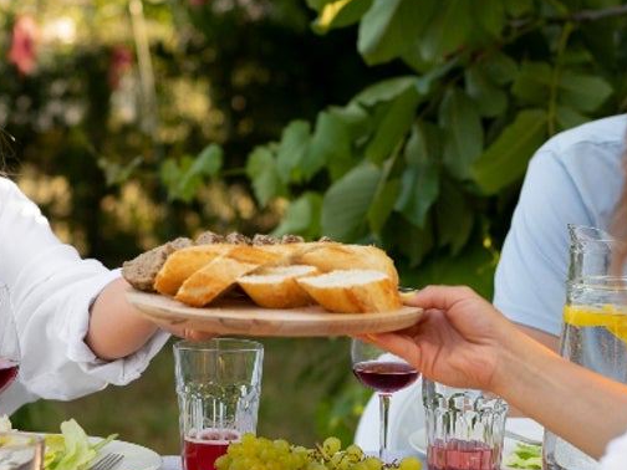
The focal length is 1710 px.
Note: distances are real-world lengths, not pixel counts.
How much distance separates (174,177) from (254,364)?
2958mm

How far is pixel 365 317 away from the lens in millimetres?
2106

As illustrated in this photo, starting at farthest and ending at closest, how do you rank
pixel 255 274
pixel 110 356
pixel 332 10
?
pixel 332 10 > pixel 110 356 > pixel 255 274

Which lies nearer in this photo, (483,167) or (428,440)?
(428,440)

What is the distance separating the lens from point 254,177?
489 cm

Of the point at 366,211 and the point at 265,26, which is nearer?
the point at 366,211

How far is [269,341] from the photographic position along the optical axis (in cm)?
907

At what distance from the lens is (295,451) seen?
7.36ft

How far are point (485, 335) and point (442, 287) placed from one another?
8 cm

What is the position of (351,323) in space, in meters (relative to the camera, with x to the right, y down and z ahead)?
(0.05, 0.11, 2.08)

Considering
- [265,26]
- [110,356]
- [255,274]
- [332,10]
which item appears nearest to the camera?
[255,274]

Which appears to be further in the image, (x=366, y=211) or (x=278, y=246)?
(x=366, y=211)

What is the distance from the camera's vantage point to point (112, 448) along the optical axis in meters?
2.57

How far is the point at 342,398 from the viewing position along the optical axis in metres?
5.01

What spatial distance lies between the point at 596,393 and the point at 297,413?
5.78 meters

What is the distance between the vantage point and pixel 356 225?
4.30 m

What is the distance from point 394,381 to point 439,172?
1.71 m

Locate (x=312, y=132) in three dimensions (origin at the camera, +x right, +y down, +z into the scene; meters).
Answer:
(0.00, -0.31, 5.24)

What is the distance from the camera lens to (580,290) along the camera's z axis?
2.39 metres

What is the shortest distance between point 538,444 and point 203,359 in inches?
26.1

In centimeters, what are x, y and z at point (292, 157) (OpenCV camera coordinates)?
(-5, -20, 452)

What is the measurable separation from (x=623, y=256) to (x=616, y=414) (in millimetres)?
479

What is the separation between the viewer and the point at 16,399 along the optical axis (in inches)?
133
